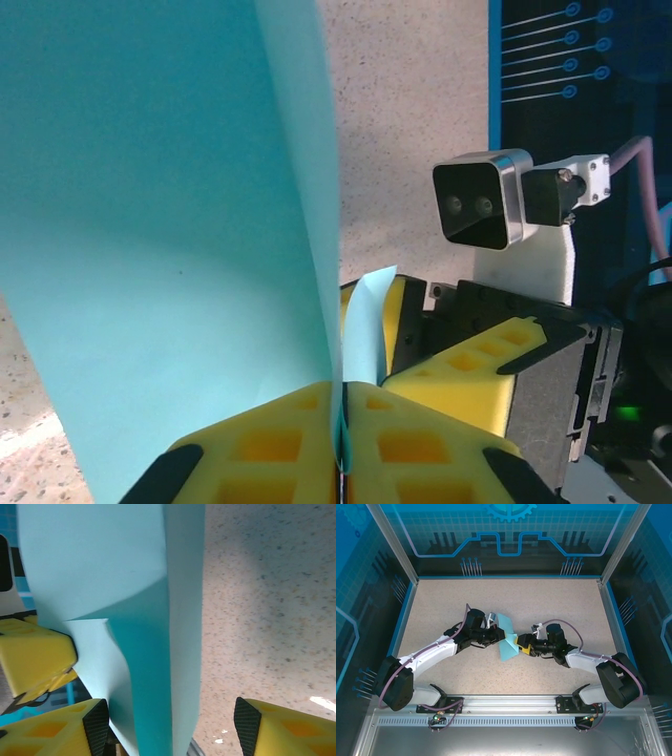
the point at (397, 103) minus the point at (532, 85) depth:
-214 millimetres.
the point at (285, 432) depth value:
69 millimetres.
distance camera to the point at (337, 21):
316 millimetres.
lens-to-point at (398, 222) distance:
409 millimetres.
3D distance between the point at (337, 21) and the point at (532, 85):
418 millimetres.
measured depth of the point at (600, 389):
157 millimetres.
